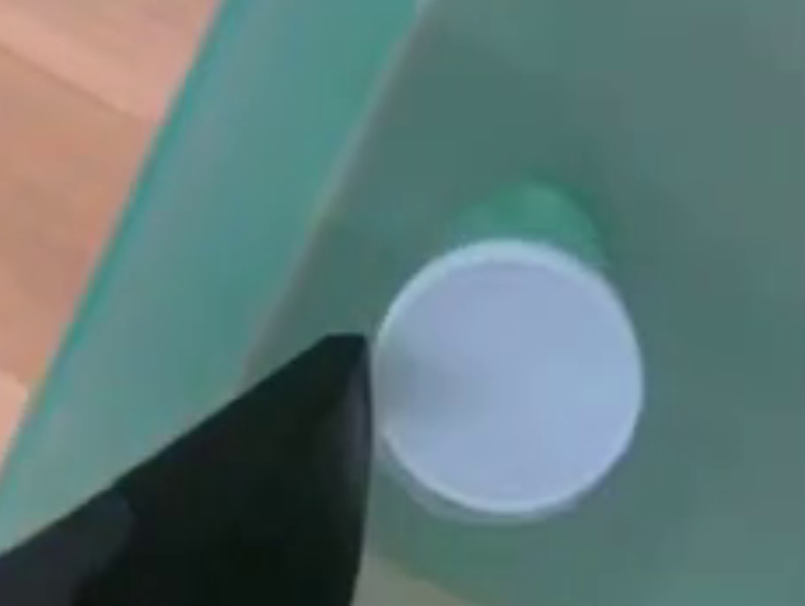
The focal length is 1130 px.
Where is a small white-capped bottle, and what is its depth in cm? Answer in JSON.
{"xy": [505, 380], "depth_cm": 10.7}
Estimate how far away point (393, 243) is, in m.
0.18
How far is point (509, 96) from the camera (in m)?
0.17
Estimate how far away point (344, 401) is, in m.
0.09
